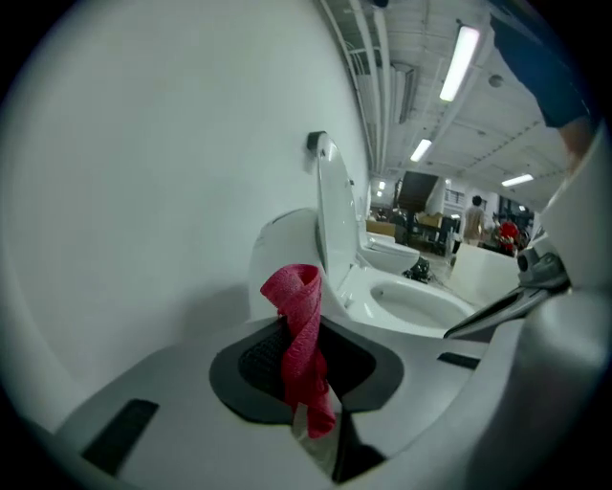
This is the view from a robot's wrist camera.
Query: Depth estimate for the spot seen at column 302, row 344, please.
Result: 8.0 centimeters
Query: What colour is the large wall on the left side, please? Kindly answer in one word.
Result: White
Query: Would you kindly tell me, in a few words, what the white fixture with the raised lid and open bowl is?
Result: A toilet.
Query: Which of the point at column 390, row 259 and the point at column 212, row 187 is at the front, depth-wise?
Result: the point at column 212, row 187
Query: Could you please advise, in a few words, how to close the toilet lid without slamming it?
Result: Lower it slowly and gently.
